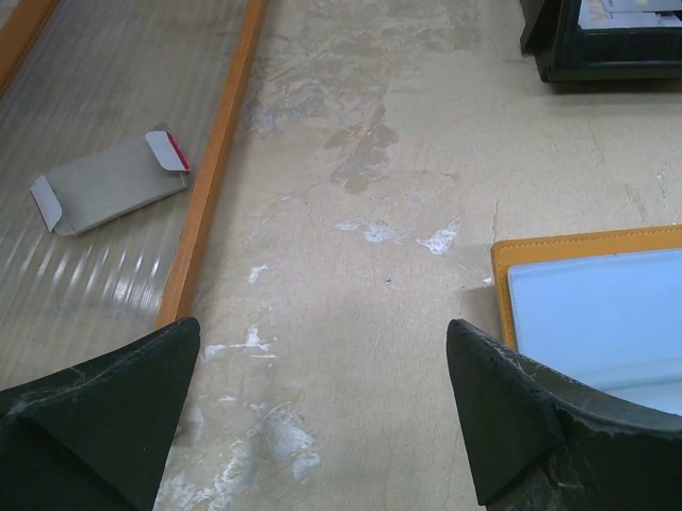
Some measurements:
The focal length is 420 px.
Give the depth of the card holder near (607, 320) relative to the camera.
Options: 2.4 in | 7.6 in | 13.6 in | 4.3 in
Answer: 7.6 in
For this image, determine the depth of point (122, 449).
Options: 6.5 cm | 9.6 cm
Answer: 9.6 cm
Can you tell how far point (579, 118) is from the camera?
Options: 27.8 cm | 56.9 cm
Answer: 27.8 cm
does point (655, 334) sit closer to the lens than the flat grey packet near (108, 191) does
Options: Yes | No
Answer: Yes
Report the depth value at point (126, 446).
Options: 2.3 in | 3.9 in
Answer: 3.9 in
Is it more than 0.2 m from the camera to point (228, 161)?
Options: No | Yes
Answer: Yes
